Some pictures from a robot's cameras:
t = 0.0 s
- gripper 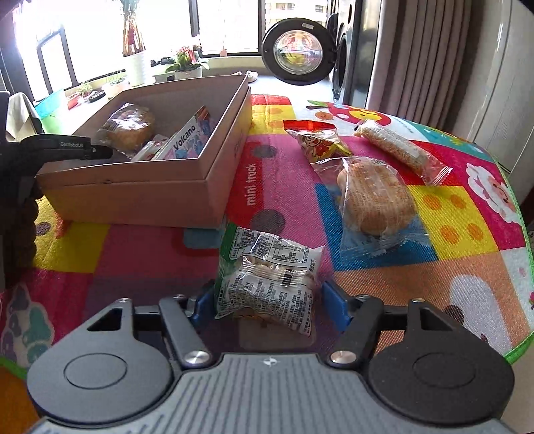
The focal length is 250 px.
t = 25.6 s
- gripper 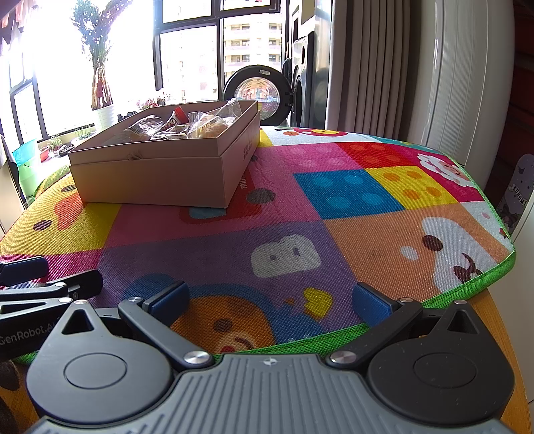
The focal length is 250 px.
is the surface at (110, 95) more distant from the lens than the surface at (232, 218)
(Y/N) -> Y
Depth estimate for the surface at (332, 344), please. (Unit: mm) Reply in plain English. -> It's about 126 millimetres away.
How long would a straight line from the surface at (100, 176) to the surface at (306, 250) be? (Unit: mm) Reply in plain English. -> Just about 227 millimetres.
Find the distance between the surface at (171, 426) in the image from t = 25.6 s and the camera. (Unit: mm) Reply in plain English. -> 32 millimetres or so.
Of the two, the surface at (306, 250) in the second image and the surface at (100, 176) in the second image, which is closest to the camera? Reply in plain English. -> Should be the surface at (306, 250) in the second image.
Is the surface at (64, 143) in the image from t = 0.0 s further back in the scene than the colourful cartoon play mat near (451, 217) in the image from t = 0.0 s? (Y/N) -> N
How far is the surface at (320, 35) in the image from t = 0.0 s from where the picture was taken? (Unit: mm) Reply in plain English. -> It's about 1240 millimetres away.
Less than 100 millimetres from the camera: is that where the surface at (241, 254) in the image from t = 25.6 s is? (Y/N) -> N
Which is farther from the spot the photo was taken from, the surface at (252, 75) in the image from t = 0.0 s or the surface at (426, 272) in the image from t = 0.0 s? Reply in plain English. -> My answer is the surface at (252, 75) in the image from t = 0.0 s.
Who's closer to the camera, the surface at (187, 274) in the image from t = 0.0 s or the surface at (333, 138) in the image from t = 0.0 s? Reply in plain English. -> The surface at (187, 274) in the image from t = 0.0 s is nearer.
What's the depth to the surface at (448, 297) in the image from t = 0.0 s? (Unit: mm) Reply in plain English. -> 158 millimetres from the camera.
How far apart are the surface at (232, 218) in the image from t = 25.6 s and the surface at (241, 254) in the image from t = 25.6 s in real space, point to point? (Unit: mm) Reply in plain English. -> ~47 millimetres
